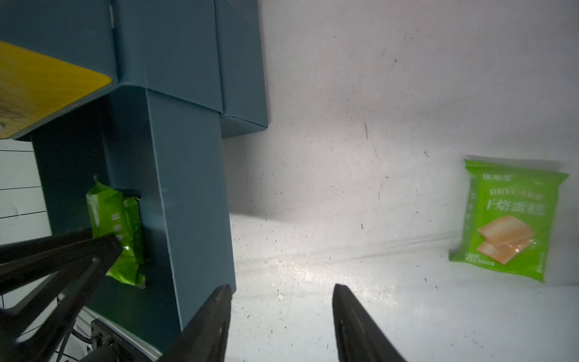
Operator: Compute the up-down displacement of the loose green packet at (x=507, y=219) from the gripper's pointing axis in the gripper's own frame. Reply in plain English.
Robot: In the gripper's frame, the loose green packet at (x=507, y=219) sits relative to its pointing line, up or down, at 0.1 centimeters up.
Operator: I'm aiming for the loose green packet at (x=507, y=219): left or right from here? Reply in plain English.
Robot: In the photo, the loose green packet at (x=507, y=219) is found to the right of the gripper.
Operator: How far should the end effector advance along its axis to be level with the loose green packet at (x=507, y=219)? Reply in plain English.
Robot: To be level with the loose green packet at (x=507, y=219), the gripper must still advance 5.6 centimeters.
